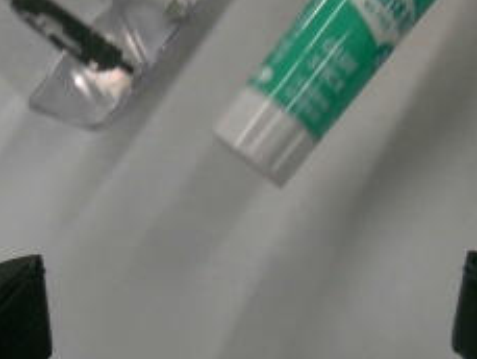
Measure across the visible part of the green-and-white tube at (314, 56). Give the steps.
Real size: about 2.3 cm
Opposite edges: (286, 33), (357, 91)
Size in pixels = sqrt((357 - 286)^2 + (91 - 33)^2) = 92 px
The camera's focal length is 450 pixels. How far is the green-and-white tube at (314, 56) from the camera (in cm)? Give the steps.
Distance = focal length * real size / size in pixels = 450 * 2.3 / 92 = 11.2 cm
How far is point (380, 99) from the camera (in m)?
0.182
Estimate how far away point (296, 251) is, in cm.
16.3
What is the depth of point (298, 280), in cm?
15.8
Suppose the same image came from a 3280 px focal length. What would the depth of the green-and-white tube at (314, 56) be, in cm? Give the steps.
Distance = focal length * real size / size in pixels = 3280 * 2.3 / 92 = 82.0 cm
